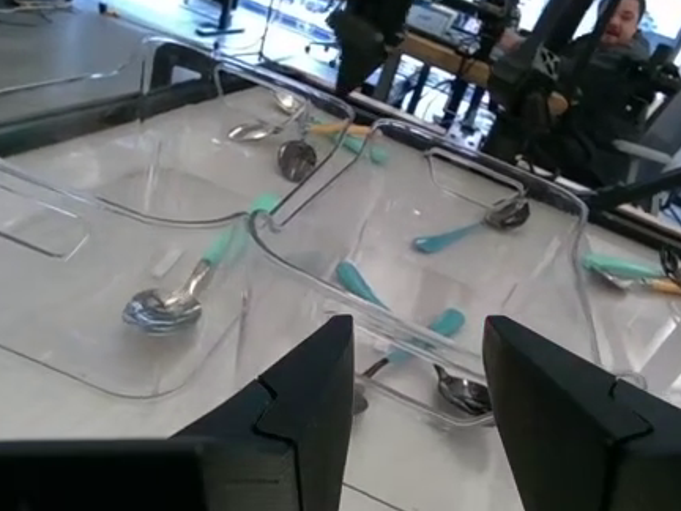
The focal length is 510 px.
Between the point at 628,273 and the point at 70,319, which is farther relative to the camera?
the point at 628,273

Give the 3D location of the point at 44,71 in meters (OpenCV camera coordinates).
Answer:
(-1.581, -0.986, 2.807)

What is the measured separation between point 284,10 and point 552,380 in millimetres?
4960

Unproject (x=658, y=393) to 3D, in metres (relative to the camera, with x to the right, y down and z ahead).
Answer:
(0.241, 0.105, 0.372)

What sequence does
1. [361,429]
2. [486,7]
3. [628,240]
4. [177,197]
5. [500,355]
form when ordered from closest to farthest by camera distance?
[500,355] < [361,429] < [177,197] < [628,240] < [486,7]

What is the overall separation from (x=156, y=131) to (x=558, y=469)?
0.50 m

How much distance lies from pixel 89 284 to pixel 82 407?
86 mm

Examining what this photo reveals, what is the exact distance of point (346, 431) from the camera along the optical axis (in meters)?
0.09

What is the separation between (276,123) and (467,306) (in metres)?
0.35

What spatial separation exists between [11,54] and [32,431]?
3.37 m

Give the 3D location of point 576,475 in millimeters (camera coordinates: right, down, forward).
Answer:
(32, 30, 66)

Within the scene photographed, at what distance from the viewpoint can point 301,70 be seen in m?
0.80

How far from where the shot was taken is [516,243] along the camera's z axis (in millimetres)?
531

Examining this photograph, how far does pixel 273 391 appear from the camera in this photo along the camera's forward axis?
72 mm

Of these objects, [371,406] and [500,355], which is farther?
[371,406]

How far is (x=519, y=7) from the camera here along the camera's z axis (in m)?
2.11

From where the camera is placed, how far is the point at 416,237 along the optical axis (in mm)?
475

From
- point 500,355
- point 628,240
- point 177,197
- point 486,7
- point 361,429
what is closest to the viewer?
point 500,355

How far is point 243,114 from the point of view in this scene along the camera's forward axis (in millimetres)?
618

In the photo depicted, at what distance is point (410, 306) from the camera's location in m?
0.37

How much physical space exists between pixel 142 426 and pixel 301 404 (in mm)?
188

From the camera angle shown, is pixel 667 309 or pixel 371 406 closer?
pixel 371 406

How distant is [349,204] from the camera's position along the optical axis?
19.32 inches
